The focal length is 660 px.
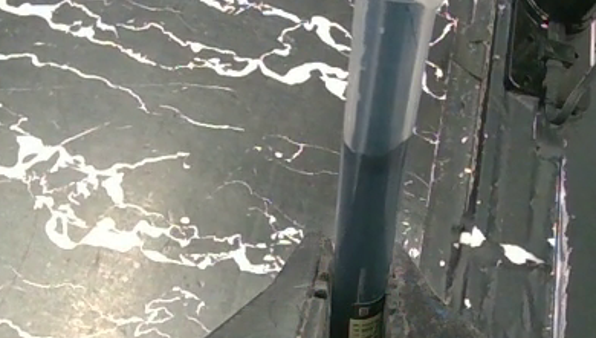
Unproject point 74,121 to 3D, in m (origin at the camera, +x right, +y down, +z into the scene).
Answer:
(-0.132, -0.028, 0.409)

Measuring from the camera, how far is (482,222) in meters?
0.437

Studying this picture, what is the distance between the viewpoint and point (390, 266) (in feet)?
0.364

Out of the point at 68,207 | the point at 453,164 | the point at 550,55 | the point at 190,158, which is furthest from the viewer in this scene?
the point at 550,55

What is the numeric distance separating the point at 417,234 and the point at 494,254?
2.16 inches

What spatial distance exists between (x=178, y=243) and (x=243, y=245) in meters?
0.038

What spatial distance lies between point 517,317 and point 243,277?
0.573ft

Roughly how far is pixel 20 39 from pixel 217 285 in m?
0.197

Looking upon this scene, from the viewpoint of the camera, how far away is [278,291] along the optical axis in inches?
4.28

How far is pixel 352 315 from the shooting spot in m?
0.110

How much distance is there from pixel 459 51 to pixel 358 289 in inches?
16.64

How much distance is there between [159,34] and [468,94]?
0.732ft

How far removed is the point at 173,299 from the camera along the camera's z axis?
37.5 cm

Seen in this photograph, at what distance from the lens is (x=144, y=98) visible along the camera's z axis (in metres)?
0.425

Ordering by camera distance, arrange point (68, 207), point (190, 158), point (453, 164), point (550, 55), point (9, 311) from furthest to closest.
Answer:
point (550, 55)
point (453, 164)
point (190, 158)
point (68, 207)
point (9, 311)

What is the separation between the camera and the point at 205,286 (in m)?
0.381

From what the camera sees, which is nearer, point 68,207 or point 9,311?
point 9,311

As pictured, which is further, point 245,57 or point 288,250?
point 245,57

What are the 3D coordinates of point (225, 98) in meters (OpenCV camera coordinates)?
(-0.046, -0.046, 0.437)

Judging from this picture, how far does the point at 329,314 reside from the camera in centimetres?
10.9

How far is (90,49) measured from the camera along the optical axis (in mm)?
432

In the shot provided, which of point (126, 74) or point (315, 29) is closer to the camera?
point (126, 74)

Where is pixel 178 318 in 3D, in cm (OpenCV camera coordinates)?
(-6.5, 8.2, 37.1)
